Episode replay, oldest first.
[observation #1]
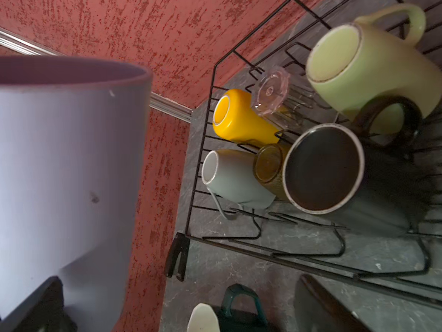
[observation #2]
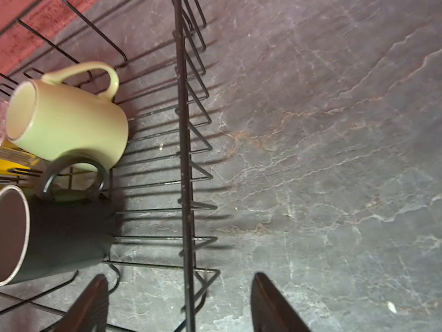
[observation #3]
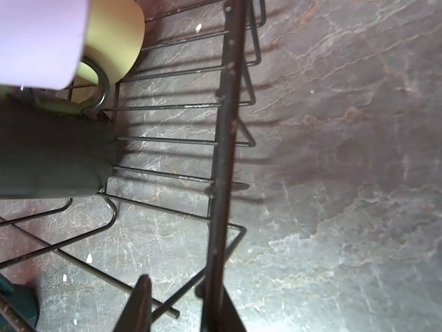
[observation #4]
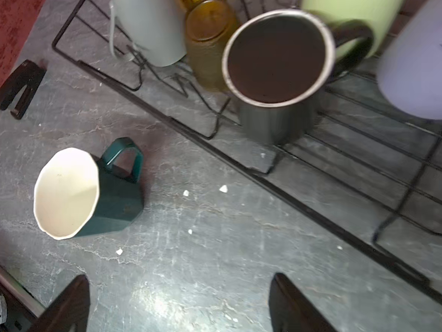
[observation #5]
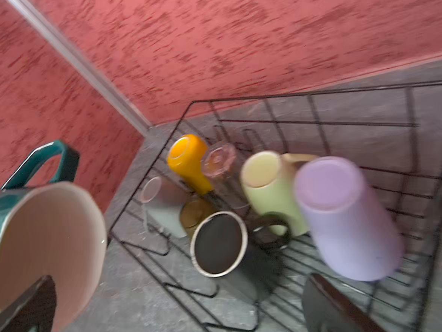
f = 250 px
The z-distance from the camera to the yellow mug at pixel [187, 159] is 46.9 centimeters.
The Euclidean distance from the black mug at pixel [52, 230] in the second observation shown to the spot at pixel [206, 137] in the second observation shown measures 17.0 centimeters.
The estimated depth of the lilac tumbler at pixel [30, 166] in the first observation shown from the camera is 6.9 centimeters.
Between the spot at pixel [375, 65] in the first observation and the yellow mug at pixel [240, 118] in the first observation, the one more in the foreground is the spot at pixel [375, 65] in the first observation.
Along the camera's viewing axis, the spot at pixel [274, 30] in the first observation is 58.9 centimeters out.
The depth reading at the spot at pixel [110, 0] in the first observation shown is 51.5 centimeters.
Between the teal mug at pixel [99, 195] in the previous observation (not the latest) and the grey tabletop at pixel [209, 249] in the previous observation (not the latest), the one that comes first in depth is the teal mug.
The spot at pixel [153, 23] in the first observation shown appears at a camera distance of 57.3 centimeters.
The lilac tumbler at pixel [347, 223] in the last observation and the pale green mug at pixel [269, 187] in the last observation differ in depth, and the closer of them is the lilac tumbler.
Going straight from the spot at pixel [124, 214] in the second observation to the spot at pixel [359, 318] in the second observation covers 24.1 centimeters.
